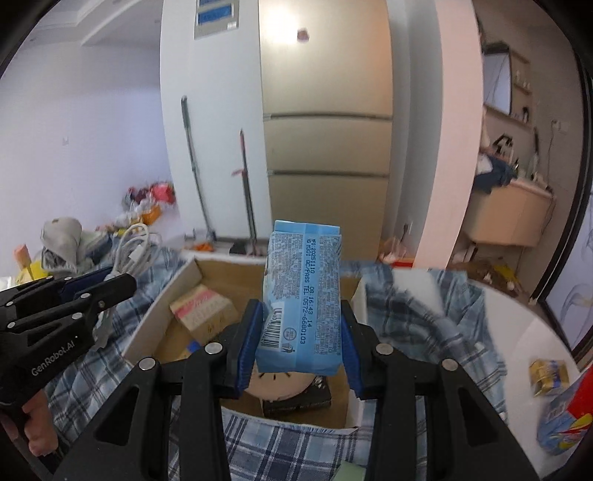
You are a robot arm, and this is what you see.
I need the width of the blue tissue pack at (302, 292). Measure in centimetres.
3.8
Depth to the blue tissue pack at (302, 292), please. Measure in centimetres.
10.8
